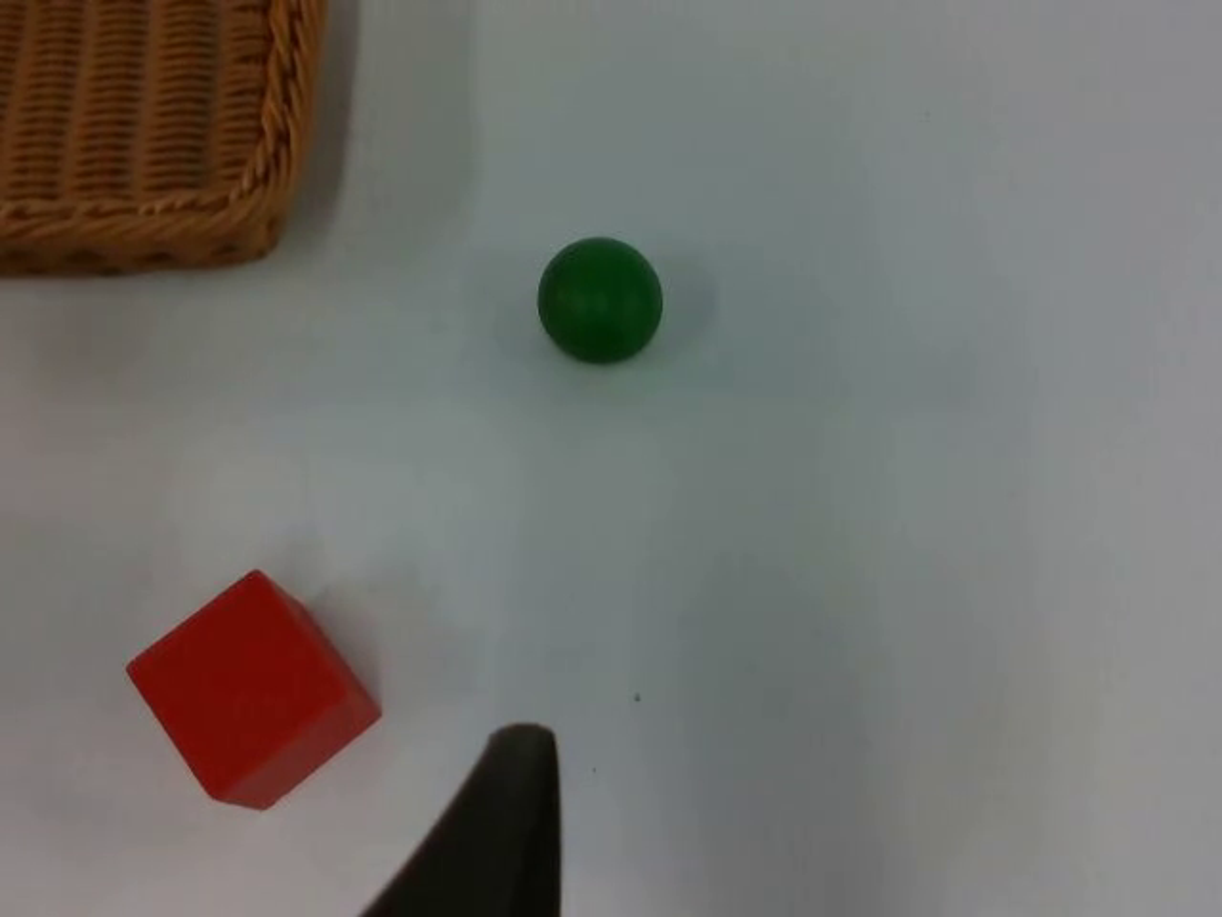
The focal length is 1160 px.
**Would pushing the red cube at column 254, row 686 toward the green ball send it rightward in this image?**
Yes.

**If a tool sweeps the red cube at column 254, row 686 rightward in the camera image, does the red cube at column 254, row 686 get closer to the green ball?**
Yes.

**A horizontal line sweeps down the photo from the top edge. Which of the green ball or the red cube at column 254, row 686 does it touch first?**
The green ball.

